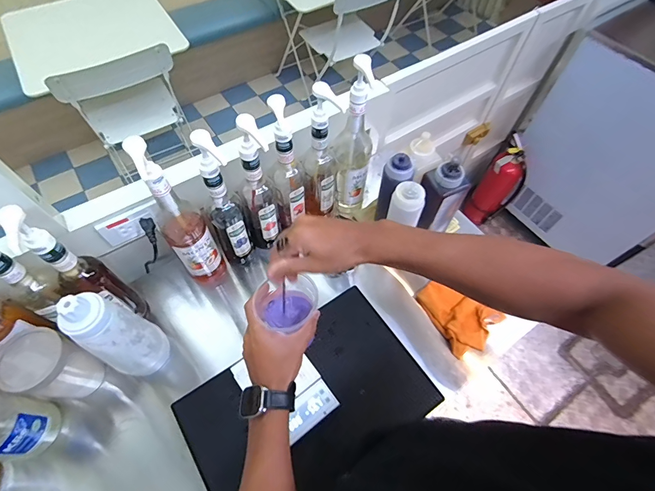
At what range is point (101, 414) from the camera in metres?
0.859

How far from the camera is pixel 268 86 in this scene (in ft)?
8.035

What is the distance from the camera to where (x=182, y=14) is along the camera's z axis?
208.2 centimetres

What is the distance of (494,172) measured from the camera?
150.7 centimetres

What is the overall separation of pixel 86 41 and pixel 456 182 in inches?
63.12

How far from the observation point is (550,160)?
4.647ft

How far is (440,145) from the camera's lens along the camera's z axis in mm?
1496

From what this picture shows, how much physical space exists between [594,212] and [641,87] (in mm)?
520

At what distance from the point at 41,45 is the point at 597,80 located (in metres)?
2.008

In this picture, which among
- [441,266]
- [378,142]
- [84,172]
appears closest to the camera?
[441,266]

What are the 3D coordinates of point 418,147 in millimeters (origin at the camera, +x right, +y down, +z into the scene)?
(192, -206, 753)

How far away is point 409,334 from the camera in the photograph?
4.976 ft

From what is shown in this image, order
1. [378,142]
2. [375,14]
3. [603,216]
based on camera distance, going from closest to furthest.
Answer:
[378,142], [603,216], [375,14]

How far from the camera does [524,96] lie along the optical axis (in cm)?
136.6

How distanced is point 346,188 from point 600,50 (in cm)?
96.0

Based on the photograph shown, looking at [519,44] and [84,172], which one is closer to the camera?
[519,44]

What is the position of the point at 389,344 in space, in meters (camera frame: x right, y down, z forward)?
(0.133, 0.210, 0.764)

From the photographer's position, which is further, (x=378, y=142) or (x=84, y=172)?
(x=84, y=172)

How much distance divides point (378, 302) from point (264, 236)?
0.805m

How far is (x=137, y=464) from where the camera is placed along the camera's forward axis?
3.381 ft

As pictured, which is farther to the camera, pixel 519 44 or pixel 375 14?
pixel 375 14

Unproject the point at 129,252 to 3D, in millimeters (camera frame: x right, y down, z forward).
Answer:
(-477, 16, 867)

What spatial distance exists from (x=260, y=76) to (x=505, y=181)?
1.754 meters
